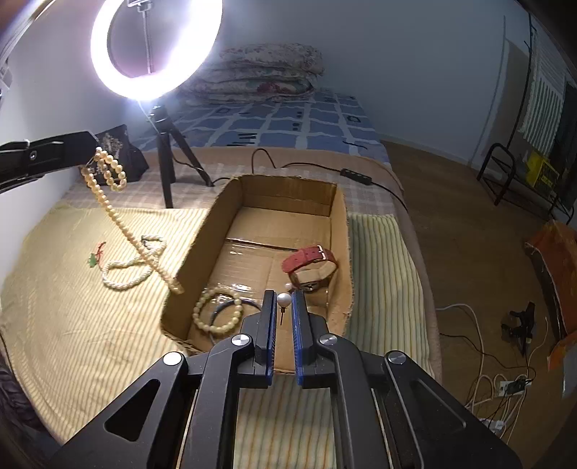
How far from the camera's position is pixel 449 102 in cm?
105.2

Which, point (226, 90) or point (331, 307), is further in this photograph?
point (226, 90)

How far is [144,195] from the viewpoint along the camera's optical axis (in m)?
0.42

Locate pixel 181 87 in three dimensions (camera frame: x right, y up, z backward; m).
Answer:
(-0.549, 0.820, -0.892)

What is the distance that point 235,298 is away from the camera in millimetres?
251

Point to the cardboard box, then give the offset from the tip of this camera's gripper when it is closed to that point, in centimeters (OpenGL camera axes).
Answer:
(289, 216), offset (0.8, 7.4, -22.7)

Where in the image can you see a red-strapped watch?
(310, 266)

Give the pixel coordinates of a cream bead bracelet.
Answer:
(217,311)

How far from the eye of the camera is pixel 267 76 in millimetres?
862

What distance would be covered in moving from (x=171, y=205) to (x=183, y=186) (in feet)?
0.25

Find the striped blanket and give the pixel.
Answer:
(73, 325)

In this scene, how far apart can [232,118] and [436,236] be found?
3.278 feet

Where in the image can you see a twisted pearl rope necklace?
[133,267]

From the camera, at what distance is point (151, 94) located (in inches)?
10.00

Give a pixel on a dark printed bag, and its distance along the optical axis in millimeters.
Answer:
[119,155], 417 millimeters

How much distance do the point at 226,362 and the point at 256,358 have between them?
0.51 inches

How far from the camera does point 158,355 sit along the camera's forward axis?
21.0cm

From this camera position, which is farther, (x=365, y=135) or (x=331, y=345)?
(x=365, y=135)

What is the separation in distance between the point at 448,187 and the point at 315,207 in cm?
126.1

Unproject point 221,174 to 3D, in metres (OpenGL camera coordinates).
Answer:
(-0.135, 0.143, -0.459)

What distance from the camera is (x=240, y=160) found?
1.631 ft

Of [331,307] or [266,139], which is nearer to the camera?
[331,307]

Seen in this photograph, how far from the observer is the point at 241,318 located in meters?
0.24
